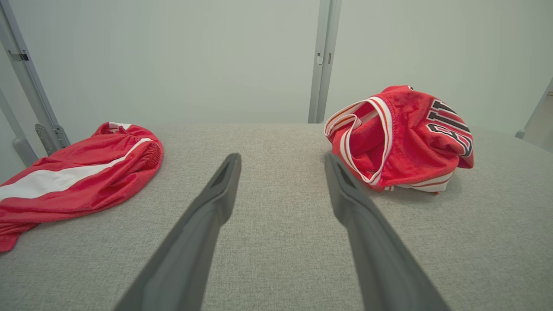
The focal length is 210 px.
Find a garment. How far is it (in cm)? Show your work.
Pixel: (400, 137)
Edge pixels: (366, 99), (442, 190)
Size in pixels = √((442 - 366)² + (190 - 99)²) = 119 px
Actual size ≈ 15.0 cm
Distance from the camera = focal length × actual size / size in pixels = 210 × 15.0 / 119 = 26.5 cm
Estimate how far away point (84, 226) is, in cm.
23.7
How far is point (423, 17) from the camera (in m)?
0.690
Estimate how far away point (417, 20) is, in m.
0.693
